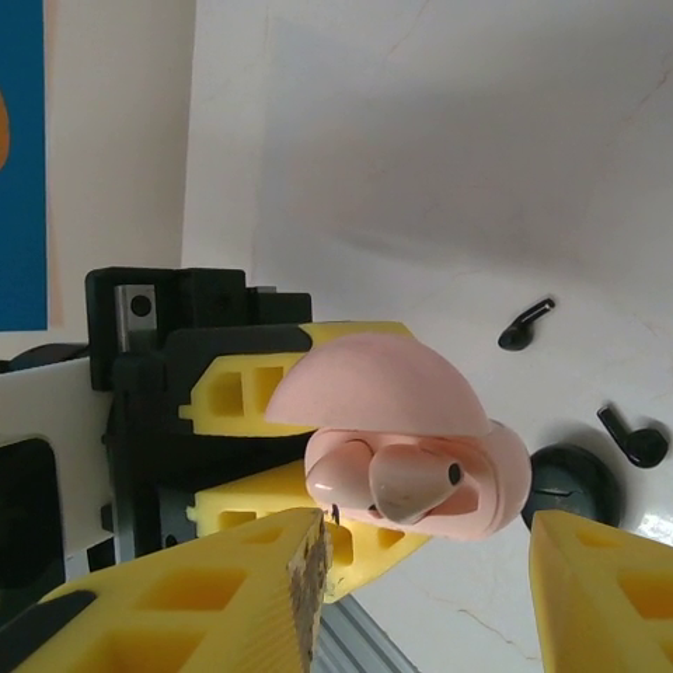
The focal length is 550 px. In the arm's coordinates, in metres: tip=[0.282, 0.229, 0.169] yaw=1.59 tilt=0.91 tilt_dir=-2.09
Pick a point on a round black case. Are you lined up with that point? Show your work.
Round black case: pixel (576, 485)
Where the gripper would land if lowered vertically: (457, 523)
Offset right in the picture ≈ -0.059 m (measured parallel to the ground, though from here the point appears right of the landing spot)
Offset up in the picture ≈ -0.035 m (measured parallel to the ground, though from here the point appears above the landing spot)
Picture right, in the arm's axes = (cos(yaw), sin(yaw)) = (cos(1.59), sin(1.59)) = (-0.019, 1.000)
Picture up, in the arm's axes = (-sin(yaw), cos(yaw)) = (-1.000, -0.019)
Move = offset right × picture right + offset up × picture up = -0.059 × (-0.019, 1.000) + (-0.035) × (-1.000, -0.019) = (0.036, -0.058) m
Target = tip + move = (0.282, 0.229) + (0.036, -0.058) = (0.318, 0.171) m
Length of the move = √(0.036² + (-0.058)²) = 0.068 m
Lined up (within 0.02 m)? 0.068 ≥ 0.02, so no
